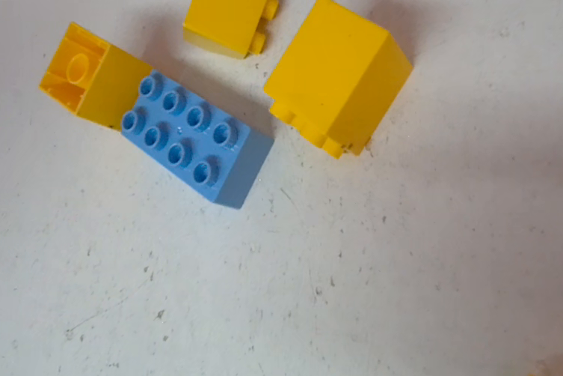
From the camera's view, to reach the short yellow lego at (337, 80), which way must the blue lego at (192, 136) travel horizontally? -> Right.
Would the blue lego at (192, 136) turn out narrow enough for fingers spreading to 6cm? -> Yes.
